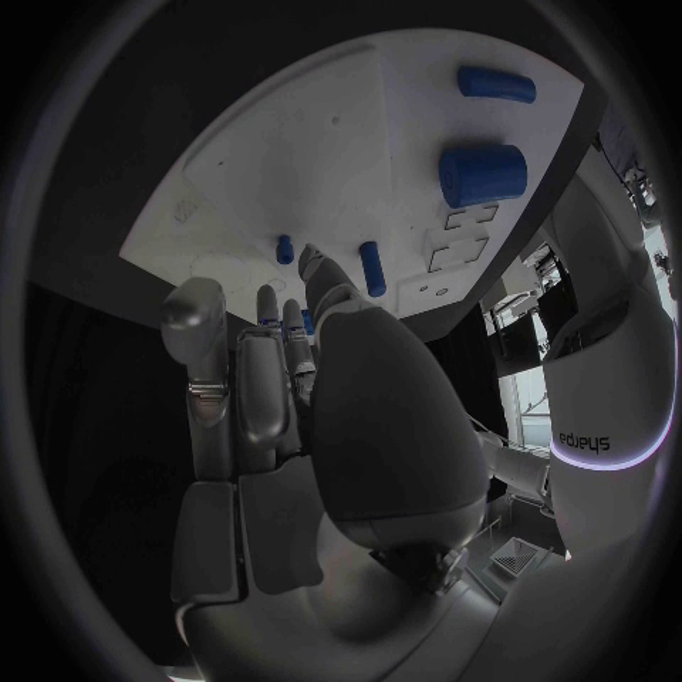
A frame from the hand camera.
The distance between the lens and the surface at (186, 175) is 67 millimeters.
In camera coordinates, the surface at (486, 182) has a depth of 84 millimeters.
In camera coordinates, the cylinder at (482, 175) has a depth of 83 millimeters.
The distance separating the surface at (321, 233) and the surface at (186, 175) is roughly 95 millimeters.
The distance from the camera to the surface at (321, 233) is 135 millimeters.
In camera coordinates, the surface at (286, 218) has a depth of 115 millimeters.
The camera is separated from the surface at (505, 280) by 1119 millimeters.
